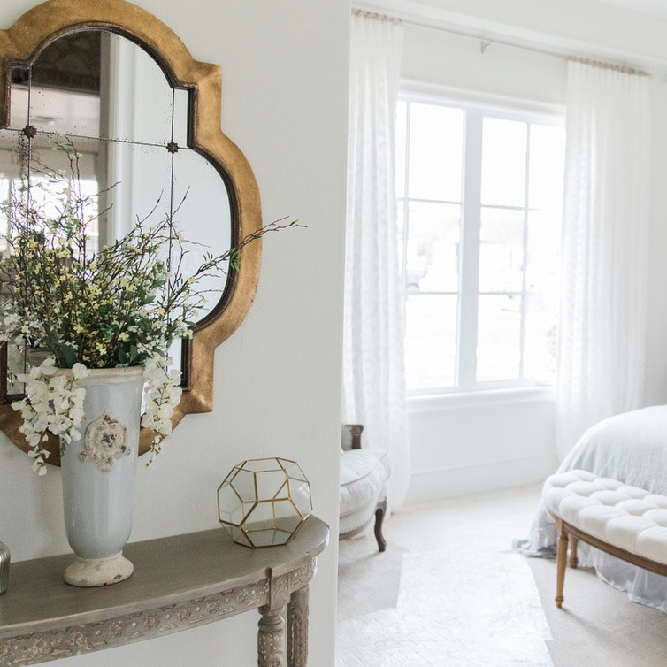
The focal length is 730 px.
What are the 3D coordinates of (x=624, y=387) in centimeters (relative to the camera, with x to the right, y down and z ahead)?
(199, 37, 498)

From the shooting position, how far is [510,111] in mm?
4603

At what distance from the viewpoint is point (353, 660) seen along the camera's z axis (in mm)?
2571

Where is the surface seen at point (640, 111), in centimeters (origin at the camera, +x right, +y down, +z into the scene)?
(208, -150, 490)

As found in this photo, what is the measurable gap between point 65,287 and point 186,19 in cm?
72

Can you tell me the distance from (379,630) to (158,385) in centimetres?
180

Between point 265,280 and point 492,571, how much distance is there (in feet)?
7.18

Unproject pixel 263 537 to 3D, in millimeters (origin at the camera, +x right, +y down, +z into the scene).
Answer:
(-159, 462, 1646)

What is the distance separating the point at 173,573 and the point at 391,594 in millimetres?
1845

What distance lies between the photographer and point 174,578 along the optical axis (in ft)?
4.78

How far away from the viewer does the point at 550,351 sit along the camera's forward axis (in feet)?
16.4

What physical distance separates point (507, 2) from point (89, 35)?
3.25 meters

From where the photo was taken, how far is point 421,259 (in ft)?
14.8

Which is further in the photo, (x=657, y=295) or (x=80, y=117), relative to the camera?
(x=657, y=295)

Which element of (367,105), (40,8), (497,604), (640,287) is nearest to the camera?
(40,8)

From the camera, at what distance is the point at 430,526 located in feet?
13.0

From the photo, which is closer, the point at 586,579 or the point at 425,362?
the point at 586,579

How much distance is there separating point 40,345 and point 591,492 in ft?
8.08

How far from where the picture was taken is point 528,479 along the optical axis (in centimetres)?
484

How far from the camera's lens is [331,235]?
189cm

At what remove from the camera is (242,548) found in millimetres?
1626

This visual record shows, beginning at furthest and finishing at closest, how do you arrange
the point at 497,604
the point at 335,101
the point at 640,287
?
the point at 640,287, the point at 497,604, the point at 335,101

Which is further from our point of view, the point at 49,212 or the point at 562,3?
the point at 562,3
